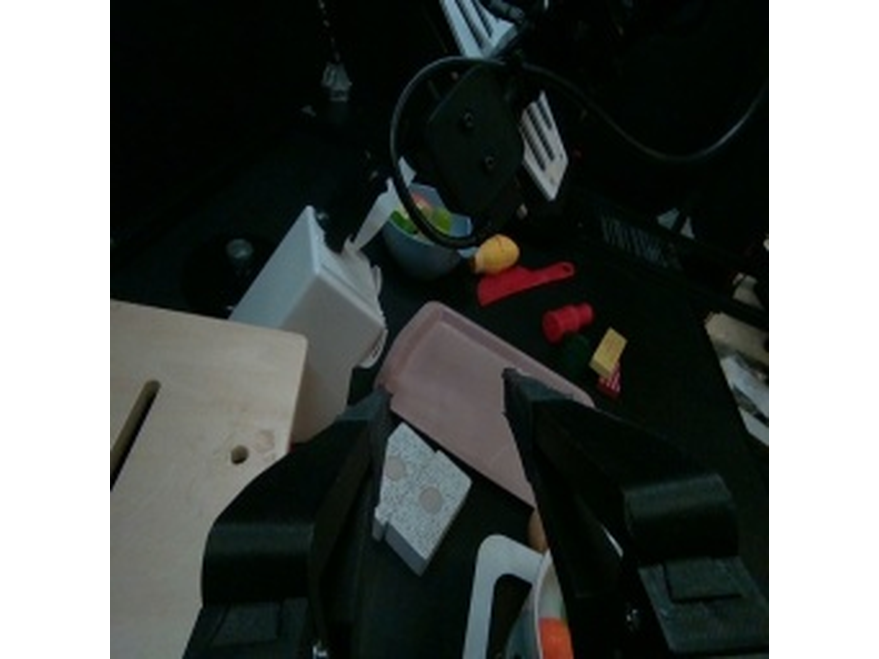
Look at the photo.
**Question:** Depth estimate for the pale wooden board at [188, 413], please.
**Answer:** From the look of it, the pale wooden board at [188, 413] is 8.5 in from the camera.

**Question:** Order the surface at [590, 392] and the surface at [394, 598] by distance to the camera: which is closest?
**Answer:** From the camera's viewpoint, the closer of the surface at [590, 392] and the surface at [394, 598] is the surface at [394, 598].

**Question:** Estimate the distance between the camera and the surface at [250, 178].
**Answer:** From where the picture was taken, the surface at [250, 178] is about 22.1 in away.

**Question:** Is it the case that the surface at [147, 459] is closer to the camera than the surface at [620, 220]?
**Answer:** Yes

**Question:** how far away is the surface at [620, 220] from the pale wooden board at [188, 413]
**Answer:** Measured in 3D, the distance from the pale wooden board at [188, 413] to the surface at [620, 220] is 30.9 in.

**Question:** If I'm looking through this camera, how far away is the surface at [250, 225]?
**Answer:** The range from the camera to the surface at [250, 225] is 19.8 in.

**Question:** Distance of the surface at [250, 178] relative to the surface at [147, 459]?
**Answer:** The vector from the surface at [147, 459] to the surface at [250, 178] has a length of 17.1 in.

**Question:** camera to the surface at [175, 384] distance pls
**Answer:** The estimated depth of the surface at [175, 384] from the camera is 8.8 in.

